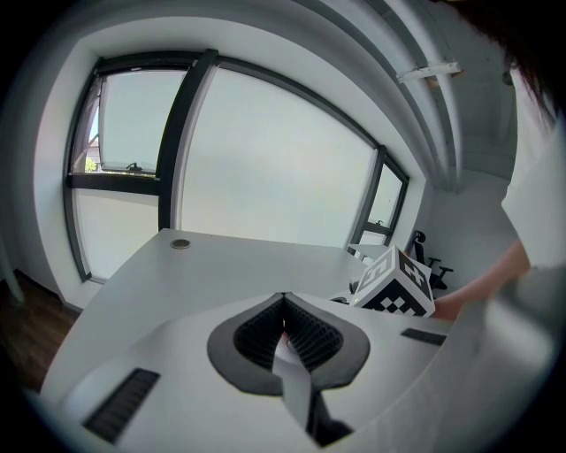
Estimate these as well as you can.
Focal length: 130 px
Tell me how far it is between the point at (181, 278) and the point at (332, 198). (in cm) Close to 115.2 centimeters.
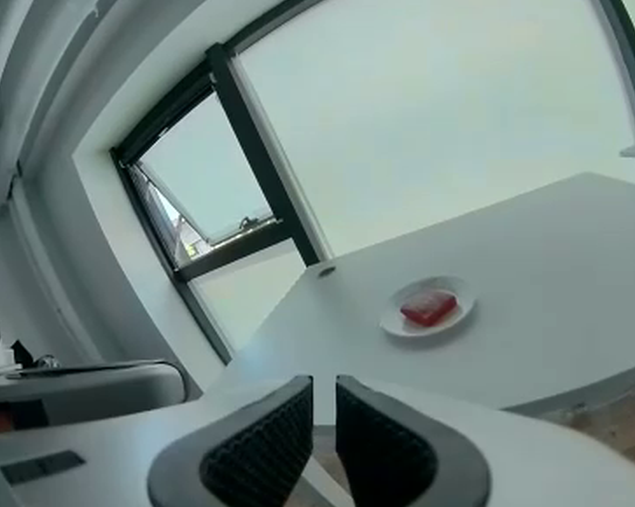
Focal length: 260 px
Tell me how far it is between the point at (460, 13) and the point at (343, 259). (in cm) Close to 105.9 centimeters.
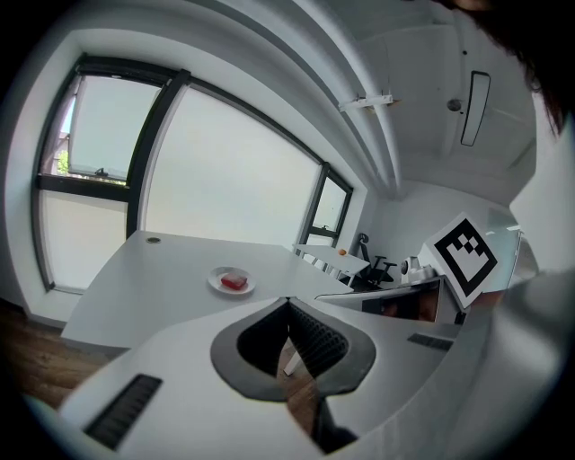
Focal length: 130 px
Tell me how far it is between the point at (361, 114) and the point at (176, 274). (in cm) Close to 155.2 centimeters.
